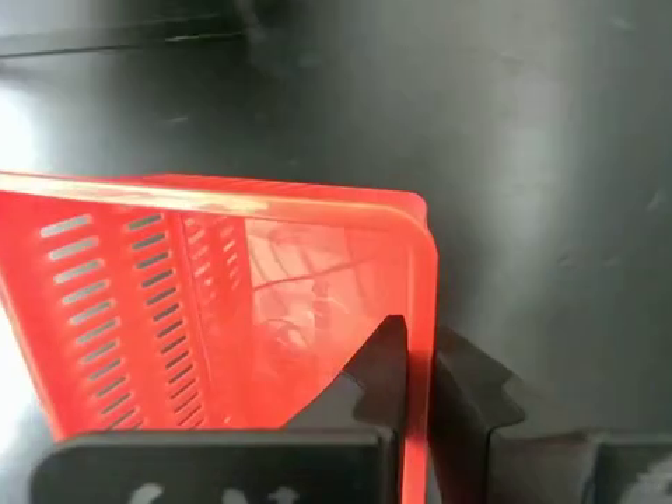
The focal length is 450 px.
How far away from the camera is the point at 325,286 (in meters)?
0.19

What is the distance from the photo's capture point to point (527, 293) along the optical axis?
207 mm

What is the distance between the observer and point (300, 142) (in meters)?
0.23

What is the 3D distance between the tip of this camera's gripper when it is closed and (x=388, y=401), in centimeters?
4.5

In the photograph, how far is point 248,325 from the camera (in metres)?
0.20

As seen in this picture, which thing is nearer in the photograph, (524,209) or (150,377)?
(150,377)

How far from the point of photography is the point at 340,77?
222 mm

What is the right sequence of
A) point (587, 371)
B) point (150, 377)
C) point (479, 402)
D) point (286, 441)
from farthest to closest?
1. point (587, 371)
2. point (150, 377)
3. point (479, 402)
4. point (286, 441)

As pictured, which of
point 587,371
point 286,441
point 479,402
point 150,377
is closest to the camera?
point 286,441

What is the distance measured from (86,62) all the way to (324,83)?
13.2 cm

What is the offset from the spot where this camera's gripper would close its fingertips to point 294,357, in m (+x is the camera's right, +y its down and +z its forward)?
(-0.036, 0.025, 0.087)

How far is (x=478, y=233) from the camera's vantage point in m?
0.21

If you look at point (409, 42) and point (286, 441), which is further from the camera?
point (409, 42)

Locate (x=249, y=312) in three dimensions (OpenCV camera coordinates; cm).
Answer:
(-3.7, 2.6, 19.8)

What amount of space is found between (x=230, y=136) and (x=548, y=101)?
155 mm

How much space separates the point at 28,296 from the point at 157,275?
44 mm

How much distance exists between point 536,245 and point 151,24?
22.5 cm

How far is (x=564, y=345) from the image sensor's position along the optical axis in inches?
8.03

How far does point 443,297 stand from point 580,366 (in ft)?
0.23

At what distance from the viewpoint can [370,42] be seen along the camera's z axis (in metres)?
0.22

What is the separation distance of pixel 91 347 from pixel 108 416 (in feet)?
0.08

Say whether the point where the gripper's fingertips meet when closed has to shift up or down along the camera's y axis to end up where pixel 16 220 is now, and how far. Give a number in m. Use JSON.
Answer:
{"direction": "up", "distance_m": 0.029}

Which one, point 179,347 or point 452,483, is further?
point 179,347

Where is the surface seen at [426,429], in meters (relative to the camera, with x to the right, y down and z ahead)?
(0.018, 0.036, 0.090)

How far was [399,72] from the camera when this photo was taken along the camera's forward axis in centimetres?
21.5

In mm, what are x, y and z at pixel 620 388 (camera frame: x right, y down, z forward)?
(133, 64, 199)

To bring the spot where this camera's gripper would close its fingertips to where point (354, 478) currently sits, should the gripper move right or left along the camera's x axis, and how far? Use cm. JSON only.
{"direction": "left", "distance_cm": 1.7}
